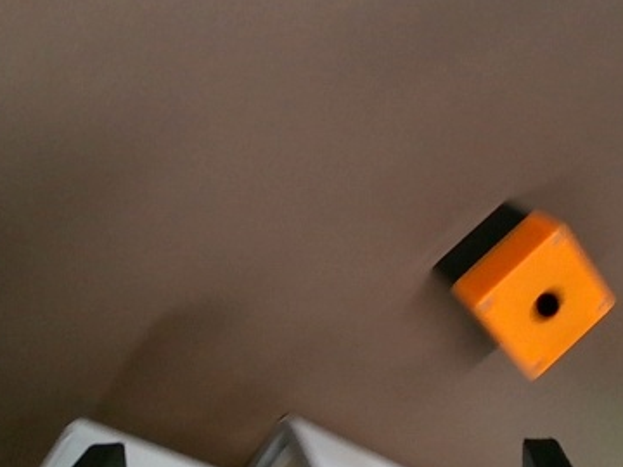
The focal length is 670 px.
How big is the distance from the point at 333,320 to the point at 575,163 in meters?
0.202

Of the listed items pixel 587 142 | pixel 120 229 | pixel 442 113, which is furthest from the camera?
pixel 587 142

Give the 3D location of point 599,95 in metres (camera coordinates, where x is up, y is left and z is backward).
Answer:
(0.095, -0.199, -0.444)

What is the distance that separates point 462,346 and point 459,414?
5.7 centimetres

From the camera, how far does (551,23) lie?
0.418m

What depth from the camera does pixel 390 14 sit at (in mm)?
391

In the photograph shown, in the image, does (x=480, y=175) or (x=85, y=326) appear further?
(x=480, y=175)

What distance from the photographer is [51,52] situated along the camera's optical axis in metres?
0.354

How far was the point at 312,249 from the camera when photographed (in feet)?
1.400

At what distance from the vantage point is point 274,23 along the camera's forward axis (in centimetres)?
37.6

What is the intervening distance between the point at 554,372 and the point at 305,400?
0.200 m

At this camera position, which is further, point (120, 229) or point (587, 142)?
point (587, 142)

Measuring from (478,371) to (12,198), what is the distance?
330 mm

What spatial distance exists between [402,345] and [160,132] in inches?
8.55

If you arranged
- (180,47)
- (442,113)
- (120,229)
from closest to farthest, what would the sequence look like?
(180,47) → (120,229) → (442,113)

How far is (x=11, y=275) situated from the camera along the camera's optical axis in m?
0.385

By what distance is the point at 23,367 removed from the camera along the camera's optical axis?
404 millimetres

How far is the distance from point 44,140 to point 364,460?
287mm

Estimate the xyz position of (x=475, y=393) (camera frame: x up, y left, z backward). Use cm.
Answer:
(-12.0, -12.3, -49.7)

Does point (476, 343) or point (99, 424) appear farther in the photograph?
point (476, 343)

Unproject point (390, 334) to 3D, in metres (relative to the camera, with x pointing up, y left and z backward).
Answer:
(-0.069, -0.055, -0.461)

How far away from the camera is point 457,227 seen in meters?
0.448

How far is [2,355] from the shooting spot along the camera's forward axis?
39.9 cm
